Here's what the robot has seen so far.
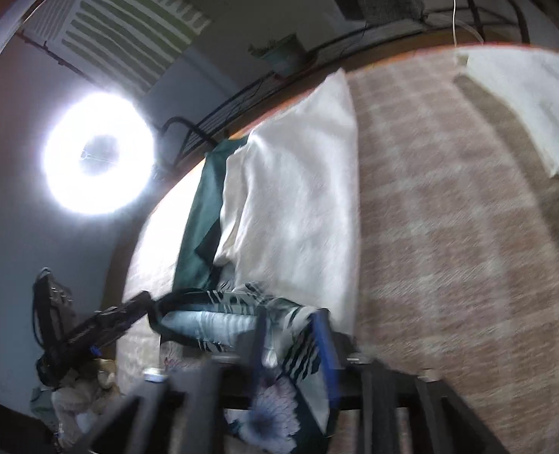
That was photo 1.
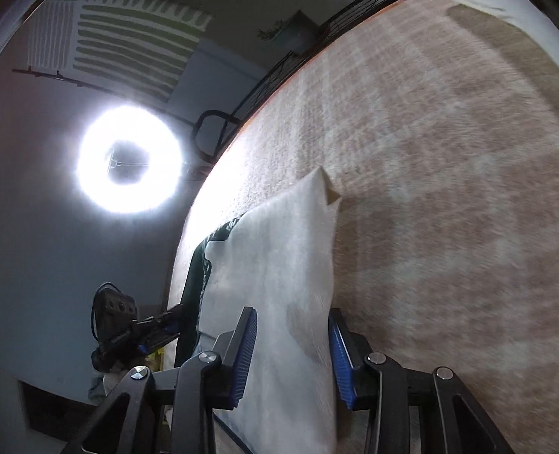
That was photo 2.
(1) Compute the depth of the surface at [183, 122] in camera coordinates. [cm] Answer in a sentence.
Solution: The surface at [183, 122] is at a depth of 99 centimetres.
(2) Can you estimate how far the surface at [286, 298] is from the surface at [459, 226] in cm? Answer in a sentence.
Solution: The estimated distance from the surface at [286, 298] to the surface at [459, 226] is 10 centimetres.
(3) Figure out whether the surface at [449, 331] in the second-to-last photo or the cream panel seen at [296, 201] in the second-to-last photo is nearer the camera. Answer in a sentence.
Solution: Between the surface at [449, 331] in the second-to-last photo and the cream panel seen at [296, 201] in the second-to-last photo, the nearer to the camera turns out to be the surface at [449, 331] in the second-to-last photo.
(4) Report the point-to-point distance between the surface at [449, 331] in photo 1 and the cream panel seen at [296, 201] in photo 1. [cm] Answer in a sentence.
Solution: In the real scene, the surface at [449, 331] in photo 1 and the cream panel seen at [296, 201] in photo 1 are separated by 18 centimetres, point to point.
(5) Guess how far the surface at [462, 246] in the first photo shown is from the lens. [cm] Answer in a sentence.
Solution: The camera depth at the surface at [462, 246] in the first photo shown is 12 centimetres.
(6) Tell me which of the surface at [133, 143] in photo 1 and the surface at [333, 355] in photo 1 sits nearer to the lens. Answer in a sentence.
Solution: For the surface at [133, 143] in photo 1 versus the surface at [333, 355] in photo 1, closer to the camera is the surface at [333, 355] in photo 1.
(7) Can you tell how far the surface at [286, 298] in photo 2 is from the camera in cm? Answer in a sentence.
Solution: Looking through the camera, the surface at [286, 298] in photo 2 is about 14 centimetres away.
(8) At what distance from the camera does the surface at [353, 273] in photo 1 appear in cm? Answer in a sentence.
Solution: The photo places the surface at [353, 273] in photo 1 at a depth of 17 centimetres.
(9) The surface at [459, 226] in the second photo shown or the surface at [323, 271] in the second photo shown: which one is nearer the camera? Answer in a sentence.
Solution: For the surface at [459, 226] in the second photo shown versus the surface at [323, 271] in the second photo shown, closer to the camera is the surface at [459, 226] in the second photo shown.
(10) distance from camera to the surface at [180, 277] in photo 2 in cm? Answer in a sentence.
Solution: In camera coordinates, the surface at [180, 277] in photo 2 has a depth of 54 centimetres.
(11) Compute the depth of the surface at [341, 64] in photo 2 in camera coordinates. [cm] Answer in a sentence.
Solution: As far as I can tell, the surface at [341, 64] in photo 2 is 21 centimetres from the camera.
